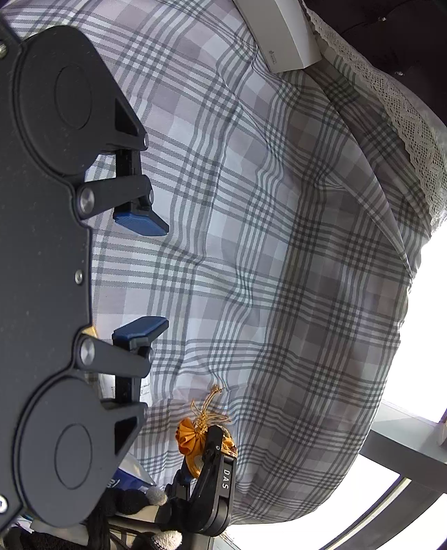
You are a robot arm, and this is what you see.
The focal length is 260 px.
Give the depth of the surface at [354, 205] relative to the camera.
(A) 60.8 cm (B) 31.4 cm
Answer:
(B) 31.4 cm
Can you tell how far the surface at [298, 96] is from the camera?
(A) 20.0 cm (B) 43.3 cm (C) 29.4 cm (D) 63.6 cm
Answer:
(C) 29.4 cm
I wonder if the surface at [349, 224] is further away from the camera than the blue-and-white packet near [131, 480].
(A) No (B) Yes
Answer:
(B) Yes
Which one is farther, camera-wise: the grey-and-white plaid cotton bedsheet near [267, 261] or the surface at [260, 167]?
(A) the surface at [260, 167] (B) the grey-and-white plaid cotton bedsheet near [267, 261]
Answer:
(B) the grey-and-white plaid cotton bedsheet near [267, 261]
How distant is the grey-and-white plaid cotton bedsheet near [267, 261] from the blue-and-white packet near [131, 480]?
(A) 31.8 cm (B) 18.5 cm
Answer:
(A) 31.8 cm
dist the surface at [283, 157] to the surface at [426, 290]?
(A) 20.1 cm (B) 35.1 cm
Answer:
(B) 35.1 cm
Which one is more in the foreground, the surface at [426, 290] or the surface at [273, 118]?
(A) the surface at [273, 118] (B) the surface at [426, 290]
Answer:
(A) the surface at [273, 118]
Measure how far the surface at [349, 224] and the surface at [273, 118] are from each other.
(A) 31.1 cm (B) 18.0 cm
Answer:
(B) 18.0 cm
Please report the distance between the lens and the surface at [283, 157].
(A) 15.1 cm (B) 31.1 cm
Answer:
(B) 31.1 cm
